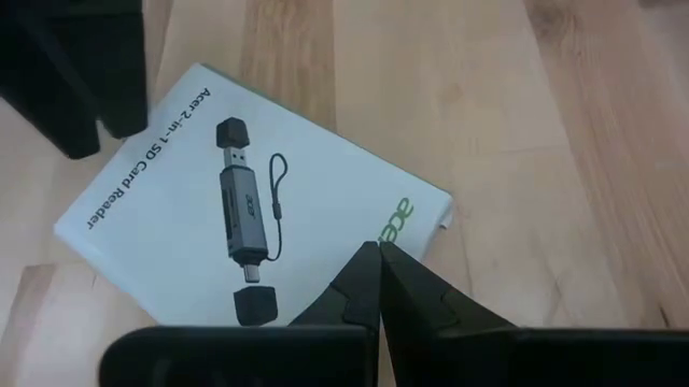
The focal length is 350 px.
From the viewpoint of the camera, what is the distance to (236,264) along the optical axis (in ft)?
0.357

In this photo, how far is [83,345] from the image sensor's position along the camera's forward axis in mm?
111

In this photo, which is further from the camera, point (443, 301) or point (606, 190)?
point (606, 190)

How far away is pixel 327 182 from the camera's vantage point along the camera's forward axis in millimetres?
114

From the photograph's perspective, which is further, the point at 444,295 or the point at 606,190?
the point at 606,190

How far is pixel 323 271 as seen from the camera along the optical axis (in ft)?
0.345

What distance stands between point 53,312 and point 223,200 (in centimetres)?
6.9

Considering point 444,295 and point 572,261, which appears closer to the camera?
point 444,295

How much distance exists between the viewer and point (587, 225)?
0.102 meters

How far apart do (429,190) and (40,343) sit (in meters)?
0.136

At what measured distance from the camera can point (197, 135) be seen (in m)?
0.129

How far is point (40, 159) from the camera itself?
139mm

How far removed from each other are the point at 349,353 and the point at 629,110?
0.416ft

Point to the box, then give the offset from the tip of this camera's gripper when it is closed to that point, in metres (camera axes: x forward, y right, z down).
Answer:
(215, 215), offset (0.006, -0.053, -0.012)

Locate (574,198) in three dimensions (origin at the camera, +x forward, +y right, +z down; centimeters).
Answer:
(10.5, 6.9, 0.1)

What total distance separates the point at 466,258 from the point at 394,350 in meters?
0.036

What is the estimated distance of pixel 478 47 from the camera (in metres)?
0.127

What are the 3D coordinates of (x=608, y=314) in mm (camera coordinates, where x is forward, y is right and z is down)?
(94, 72, 32)
